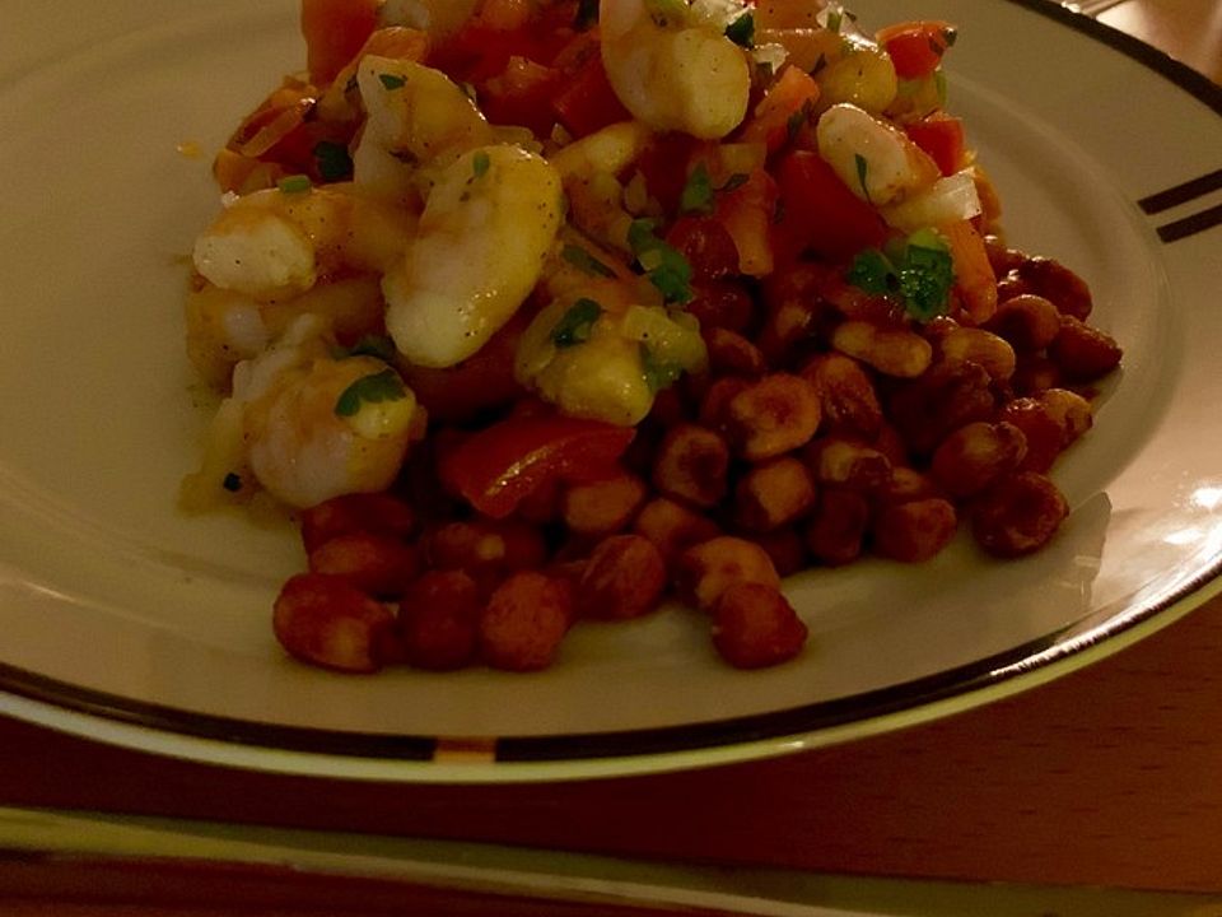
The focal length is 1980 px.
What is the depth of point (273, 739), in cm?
24.9
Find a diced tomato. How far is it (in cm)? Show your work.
Pixel: (531, 457)
Edges: (442, 478), (633, 434)
Size in the image = √((633 − 442)² + (478 − 434)²) = 196 px
Real size ≈ 3.0 cm
Distance = focal length × real size ÷ size in the image = 1980 × 3.0 ÷ 196 = 30.3 cm
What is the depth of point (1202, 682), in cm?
29.1
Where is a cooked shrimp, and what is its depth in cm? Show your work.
Pixel: (307, 426)
Edges: (185, 482), (409, 390)
Size in the image = √((409 − 185)² + (482 − 390)²) = 242 px
Real size ≈ 3.8 cm
Distance = focal length × real size ÷ size in the image = 1980 × 3.8 ÷ 242 = 31.1 cm
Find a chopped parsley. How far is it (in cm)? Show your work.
Pixel: (909, 273)
Edges: (849, 266), (954, 278)
Size in the image = √((954 − 849)² + (278 − 266)²) = 106 px
Real size ≈ 1.7 cm
Distance = focal length × real size ÷ size in the image = 1980 × 1.7 ÷ 106 = 31.8 cm
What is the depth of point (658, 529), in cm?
30.1
